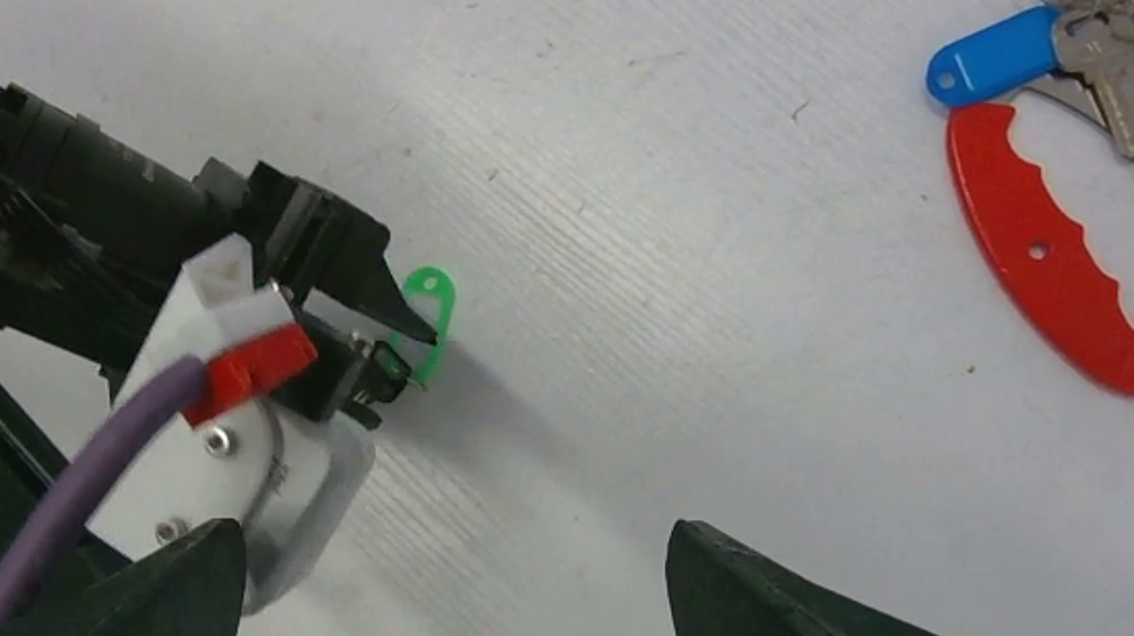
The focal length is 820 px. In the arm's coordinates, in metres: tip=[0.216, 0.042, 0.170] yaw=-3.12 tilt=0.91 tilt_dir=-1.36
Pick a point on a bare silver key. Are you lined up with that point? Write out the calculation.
Bare silver key: pixel (1095, 42)
Spot straight below the gripper: (562, 493)
Error right in the image ≈ 0.180 m
Error up in the image ≈ 0.155 m
Image right, in the arm's axes = (cos(yaw), sin(yaw)) = (cos(-3.12), sin(-3.12)) = (-1.000, -0.022)
Image up, in the arm's axes = (-sin(yaw), cos(yaw)) = (0.022, -1.000)
Move = error right × image right + error up × image up = 0.180 × (-1.000, -0.022) + 0.155 × (0.022, -1.000) = (-0.177, -0.159) m
Goal = tip + move = (0.216, 0.042) + (-0.177, -0.159) = (0.039, -0.117) m
Distance to move = √((-0.177)² + (-0.159)²) = 0.238 m
Lined up (within 0.02 m)? 0.238 ≥ 0.02, so no
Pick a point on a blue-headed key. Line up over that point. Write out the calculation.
Blue-headed key: pixel (998, 58)
Spot straight below the gripper: (562, 493)
Error right in the image ≈ 0.151 m
Error up in the image ≈ 0.152 m
Image right, in the arm's axes = (cos(yaw), sin(yaw)) = (cos(-3.12), sin(-3.12)) = (-1.000, -0.022)
Image up, in the arm's axes = (-sin(yaw), cos(yaw)) = (0.022, -1.000)
Move = error right × image right + error up × image up = 0.151 × (-1.000, -0.022) + 0.152 × (0.022, -1.000) = (-0.148, -0.155) m
Goal = tip + move = (0.216, 0.042) + (-0.148, -0.155) = (0.068, -0.113) m
Distance to move = √((-0.148)² + (-0.155)²) = 0.214 m
Already lined up (within 0.02 m)? 0.214 ≥ 0.02, so no
